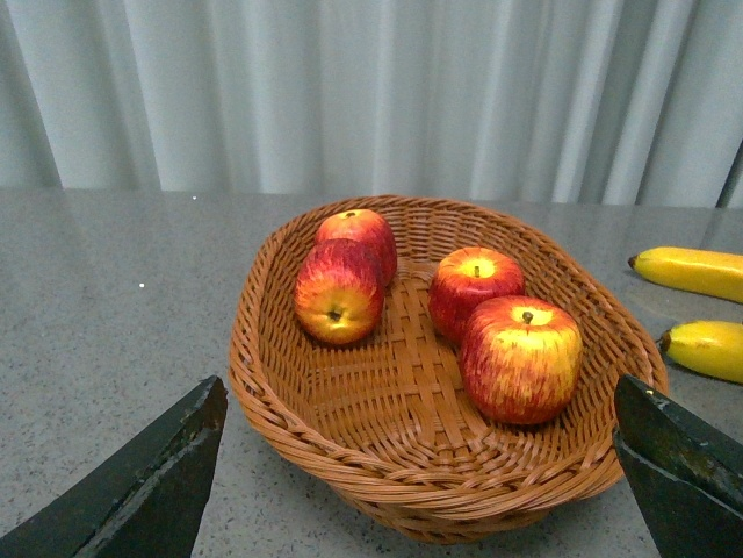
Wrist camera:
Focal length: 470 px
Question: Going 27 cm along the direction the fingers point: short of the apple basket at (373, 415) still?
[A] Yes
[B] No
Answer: B

